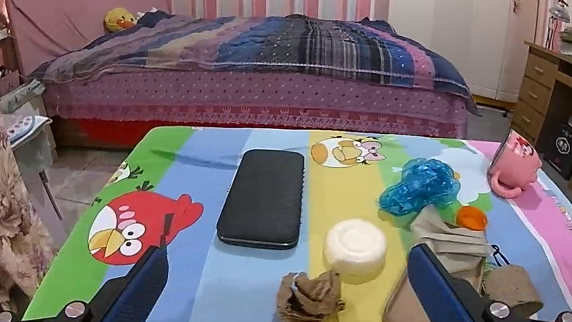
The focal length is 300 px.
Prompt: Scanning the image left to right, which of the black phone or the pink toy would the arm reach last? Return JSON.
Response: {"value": "the pink toy"}

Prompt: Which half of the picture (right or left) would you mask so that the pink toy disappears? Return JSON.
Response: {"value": "right"}

